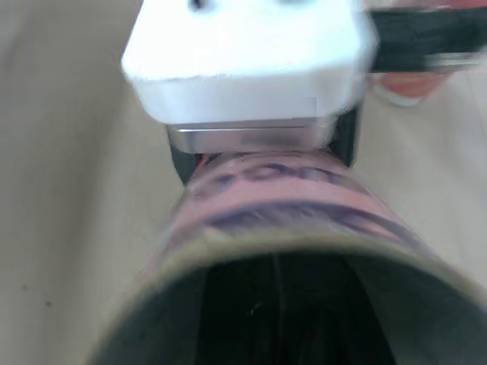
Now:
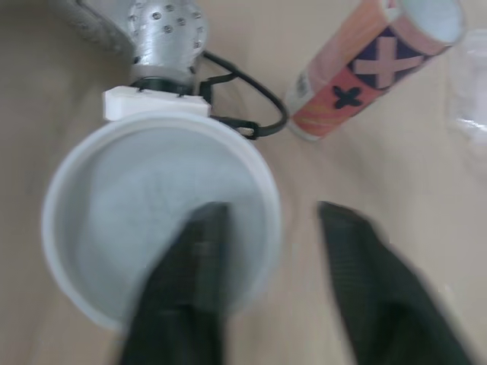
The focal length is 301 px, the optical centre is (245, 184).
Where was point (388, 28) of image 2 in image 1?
out of view
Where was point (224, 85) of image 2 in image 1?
hidden
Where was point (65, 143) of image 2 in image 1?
[108, 172]
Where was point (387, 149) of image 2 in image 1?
out of view
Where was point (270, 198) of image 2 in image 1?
moved
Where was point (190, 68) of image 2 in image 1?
moved
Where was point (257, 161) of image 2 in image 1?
moved
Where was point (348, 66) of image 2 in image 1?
out of view
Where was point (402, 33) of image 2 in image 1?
out of view
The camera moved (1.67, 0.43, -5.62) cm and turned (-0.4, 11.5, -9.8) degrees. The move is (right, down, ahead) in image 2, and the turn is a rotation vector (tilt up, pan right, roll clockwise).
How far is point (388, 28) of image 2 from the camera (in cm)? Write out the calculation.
Match in image 1: out of view, so can't triangulate
Depth by eye ≈ 18.8 cm
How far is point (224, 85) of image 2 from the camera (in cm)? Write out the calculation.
Match in image 1: hidden, so can't triangulate
Depth by eye ≈ 28.6 cm
